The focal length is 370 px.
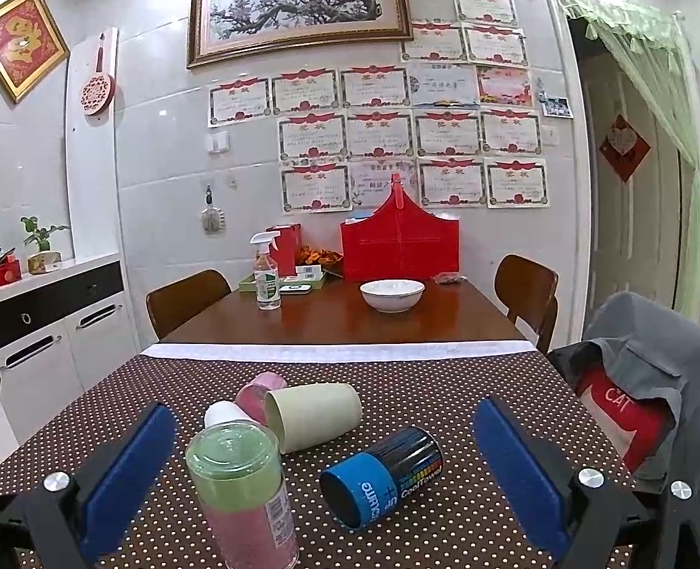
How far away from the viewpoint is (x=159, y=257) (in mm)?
1583

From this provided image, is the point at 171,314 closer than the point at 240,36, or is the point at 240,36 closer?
the point at 171,314

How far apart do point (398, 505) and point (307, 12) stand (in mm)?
1684

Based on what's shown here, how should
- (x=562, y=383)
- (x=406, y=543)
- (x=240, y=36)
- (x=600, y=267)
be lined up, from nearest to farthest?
(x=406, y=543) < (x=562, y=383) < (x=240, y=36) < (x=600, y=267)

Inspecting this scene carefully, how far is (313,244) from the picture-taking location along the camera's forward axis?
1.515 m

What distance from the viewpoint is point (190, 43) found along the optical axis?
132.0cm

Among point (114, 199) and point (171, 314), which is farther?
point (114, 199)

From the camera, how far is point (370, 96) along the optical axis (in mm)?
1362

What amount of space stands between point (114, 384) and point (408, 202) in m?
1.027

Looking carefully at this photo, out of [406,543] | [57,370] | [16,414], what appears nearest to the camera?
[406,543]

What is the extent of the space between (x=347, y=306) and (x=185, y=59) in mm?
1356

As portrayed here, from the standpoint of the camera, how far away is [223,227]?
1529 millimetres

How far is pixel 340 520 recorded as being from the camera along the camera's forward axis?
31.0cm

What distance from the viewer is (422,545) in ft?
0.895

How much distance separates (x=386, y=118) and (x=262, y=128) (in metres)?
0.507

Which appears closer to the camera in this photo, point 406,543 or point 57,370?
point 406,543

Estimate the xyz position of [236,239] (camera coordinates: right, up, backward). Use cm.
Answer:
(-47.9, 19.5, -153.6)

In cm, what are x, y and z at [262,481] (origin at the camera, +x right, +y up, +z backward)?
(-5.7, -13.2, -22.0)

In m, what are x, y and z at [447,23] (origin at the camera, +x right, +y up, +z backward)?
(0.426, 1.093, -1.252)

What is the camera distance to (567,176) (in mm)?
1362

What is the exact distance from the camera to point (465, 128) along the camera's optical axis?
1361 millimetres

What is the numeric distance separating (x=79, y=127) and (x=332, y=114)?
131.0 centimetres

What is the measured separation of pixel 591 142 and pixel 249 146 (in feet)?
7.107
